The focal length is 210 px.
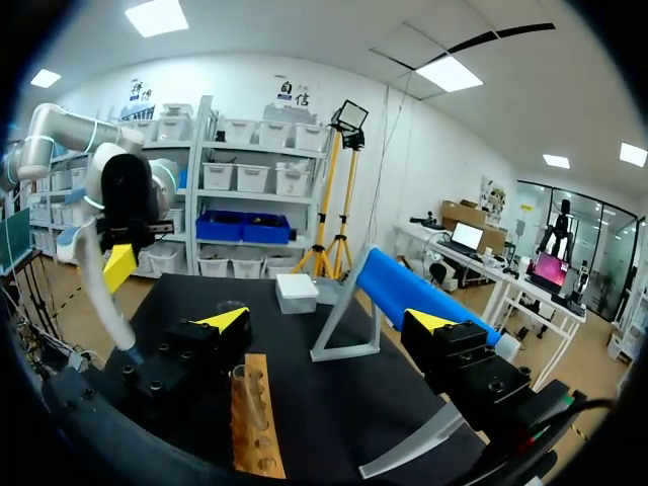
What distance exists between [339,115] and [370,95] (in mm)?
1212

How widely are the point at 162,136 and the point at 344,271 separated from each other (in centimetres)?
259.9

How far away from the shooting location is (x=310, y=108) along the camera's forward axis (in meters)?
2.118

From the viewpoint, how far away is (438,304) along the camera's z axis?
0.204m

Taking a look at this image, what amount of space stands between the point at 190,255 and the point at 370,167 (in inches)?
87.88

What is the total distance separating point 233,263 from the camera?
1.889m

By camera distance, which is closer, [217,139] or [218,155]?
[217,139]

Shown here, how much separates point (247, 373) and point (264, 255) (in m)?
1.981

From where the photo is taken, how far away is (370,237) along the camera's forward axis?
2.791 m

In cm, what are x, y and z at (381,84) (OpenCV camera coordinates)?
(70.3, -203.3, 225.6)

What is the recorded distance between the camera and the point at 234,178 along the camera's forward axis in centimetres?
173.9

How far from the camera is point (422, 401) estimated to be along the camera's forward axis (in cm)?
29.9

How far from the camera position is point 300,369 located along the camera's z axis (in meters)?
0.381

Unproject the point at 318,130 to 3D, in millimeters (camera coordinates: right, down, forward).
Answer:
(-87, -940, 1712)

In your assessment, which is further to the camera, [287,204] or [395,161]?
[395,161]

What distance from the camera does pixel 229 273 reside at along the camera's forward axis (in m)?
1.968

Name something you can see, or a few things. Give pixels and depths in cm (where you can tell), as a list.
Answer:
- white tip box (297,289): 58.7 cm
- rack (259,425)
- clear test tube (243,389)

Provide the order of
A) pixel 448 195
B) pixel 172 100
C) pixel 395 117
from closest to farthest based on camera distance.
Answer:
1. pixel 172 100
2. pixel 395 117
3. pixel 448 195
